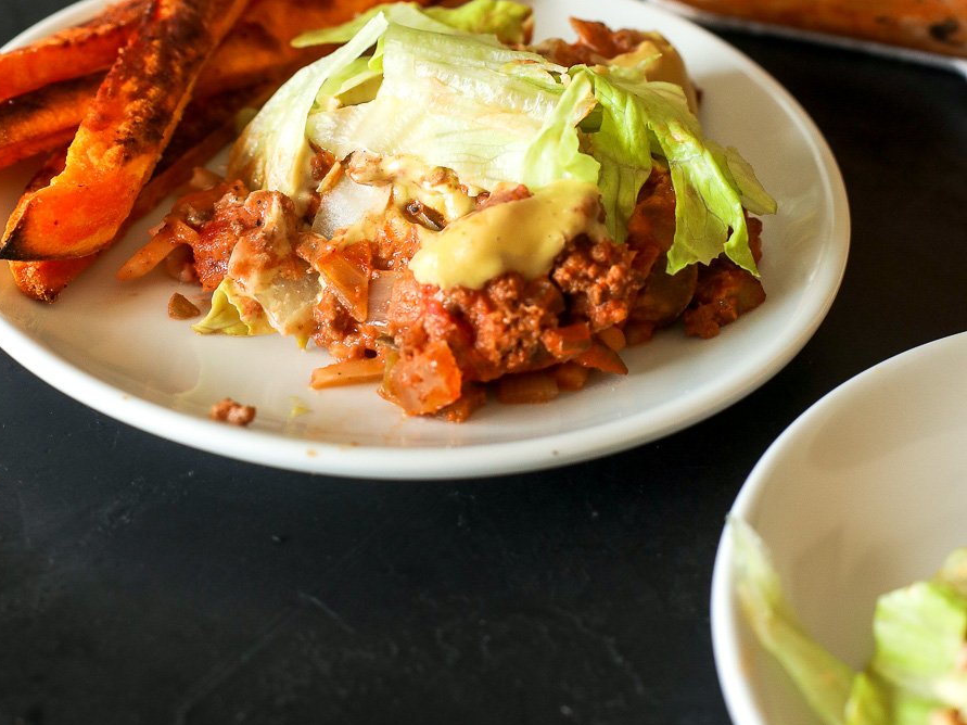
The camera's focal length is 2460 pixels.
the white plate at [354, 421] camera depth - 0.522 m
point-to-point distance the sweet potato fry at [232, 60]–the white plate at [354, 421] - 0.128 m
